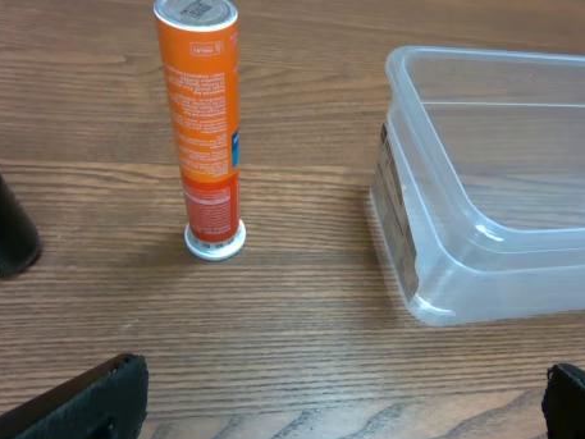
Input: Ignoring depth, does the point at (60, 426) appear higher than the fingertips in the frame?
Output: No.
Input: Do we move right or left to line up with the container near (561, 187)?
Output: Right.
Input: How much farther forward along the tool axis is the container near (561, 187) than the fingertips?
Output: About 9.5 inches.
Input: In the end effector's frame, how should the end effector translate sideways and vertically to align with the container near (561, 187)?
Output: 6.8 inches right, then 1.6 inches down.
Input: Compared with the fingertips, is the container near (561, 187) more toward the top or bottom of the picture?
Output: Top.
